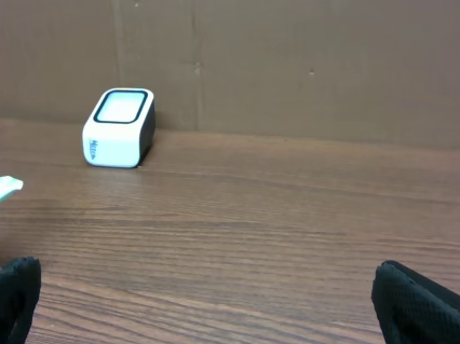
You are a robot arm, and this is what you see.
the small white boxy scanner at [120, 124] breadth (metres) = 0.11
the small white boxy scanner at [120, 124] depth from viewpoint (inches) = 20
